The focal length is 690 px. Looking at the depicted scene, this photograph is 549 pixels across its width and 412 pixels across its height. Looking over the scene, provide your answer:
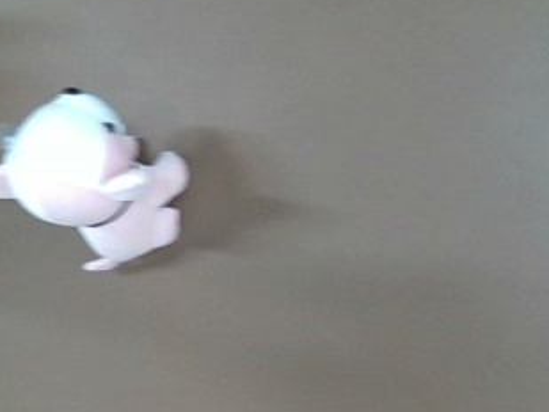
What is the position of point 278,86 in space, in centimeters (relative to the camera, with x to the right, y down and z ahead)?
(0.3, -11.3, 66.3)

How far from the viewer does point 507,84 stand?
23.40 inches

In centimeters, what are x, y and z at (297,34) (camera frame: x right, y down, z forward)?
(2.2, -15.9, 65.5)

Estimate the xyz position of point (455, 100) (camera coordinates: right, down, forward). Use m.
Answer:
(0.158, -0.091, 0.609)

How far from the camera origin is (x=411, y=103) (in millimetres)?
622

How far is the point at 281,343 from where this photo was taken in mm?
669

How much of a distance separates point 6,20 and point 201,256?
342 millimetres

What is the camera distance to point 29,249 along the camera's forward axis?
2.510 ft

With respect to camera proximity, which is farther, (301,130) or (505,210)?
(301,130)

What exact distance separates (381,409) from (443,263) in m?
0.151

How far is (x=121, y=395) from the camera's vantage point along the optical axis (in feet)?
2.401

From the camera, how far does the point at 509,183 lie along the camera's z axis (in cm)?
59.6

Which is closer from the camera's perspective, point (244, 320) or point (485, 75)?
point (485, 75)

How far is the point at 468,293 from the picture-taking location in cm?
61.0

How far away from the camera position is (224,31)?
0.680 meters

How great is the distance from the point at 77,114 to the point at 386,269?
0.994 ft

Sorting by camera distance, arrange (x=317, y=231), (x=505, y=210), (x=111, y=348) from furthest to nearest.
1. (x=111, y=348)
2. (x=317, y=231)
3. (x=505, y=210)

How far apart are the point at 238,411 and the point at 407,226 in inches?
10.00

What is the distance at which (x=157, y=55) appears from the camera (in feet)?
2.310

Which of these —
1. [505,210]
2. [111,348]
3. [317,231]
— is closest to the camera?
[505,210]

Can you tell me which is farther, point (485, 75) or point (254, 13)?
point (254, 13)

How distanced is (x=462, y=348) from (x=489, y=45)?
0.267 m

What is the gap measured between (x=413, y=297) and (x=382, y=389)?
0.307 ft
